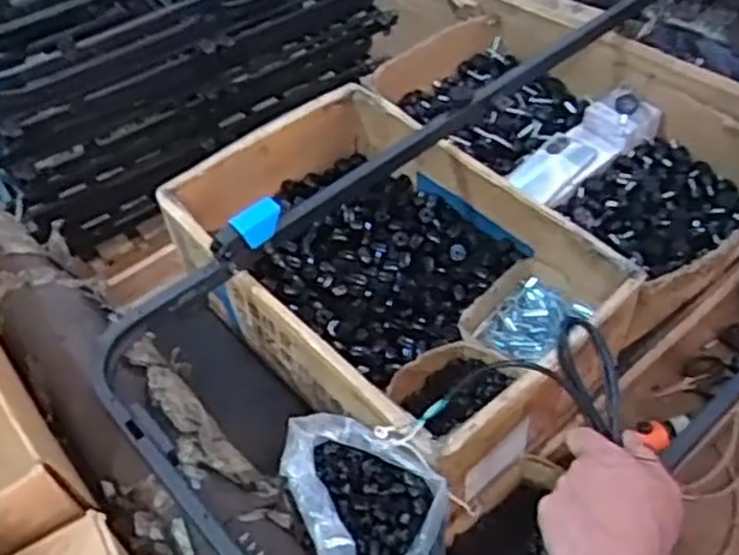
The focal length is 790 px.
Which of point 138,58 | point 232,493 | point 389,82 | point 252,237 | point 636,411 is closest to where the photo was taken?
point 232,493

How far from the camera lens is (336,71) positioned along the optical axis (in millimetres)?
2240

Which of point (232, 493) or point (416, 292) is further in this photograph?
point (416, 292)

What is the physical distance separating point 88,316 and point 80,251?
4.005ft

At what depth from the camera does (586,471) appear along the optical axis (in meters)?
0.61

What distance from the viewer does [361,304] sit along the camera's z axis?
1.03 metres

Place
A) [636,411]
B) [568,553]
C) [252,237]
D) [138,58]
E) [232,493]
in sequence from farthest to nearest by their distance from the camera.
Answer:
[138,58] > [636,411] > [252,237] > [232,493] > [568,553]

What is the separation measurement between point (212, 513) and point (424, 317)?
0.41 metres

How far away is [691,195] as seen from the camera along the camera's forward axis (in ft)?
3.69

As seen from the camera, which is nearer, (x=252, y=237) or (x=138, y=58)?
(x=252, y=237)

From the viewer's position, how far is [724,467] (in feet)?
5.11

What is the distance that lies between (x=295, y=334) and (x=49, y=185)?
4.173 ft

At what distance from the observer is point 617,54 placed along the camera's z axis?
1.17m

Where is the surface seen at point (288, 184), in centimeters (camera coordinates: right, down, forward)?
(-11.7, -13.5, 114.7)

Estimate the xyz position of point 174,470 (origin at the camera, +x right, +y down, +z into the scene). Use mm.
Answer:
(-175, 173, 716)

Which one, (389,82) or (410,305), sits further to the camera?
(389,82)

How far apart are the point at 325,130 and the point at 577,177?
0.38 metres

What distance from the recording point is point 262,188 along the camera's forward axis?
114.3 centimetres

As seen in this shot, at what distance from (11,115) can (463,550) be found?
53.03 inches

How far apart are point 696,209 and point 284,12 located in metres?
1.29

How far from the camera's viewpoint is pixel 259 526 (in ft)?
2.38

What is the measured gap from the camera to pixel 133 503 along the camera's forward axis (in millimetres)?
745

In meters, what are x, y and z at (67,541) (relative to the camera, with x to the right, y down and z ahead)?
(-0.248, 0.216, 0.658)
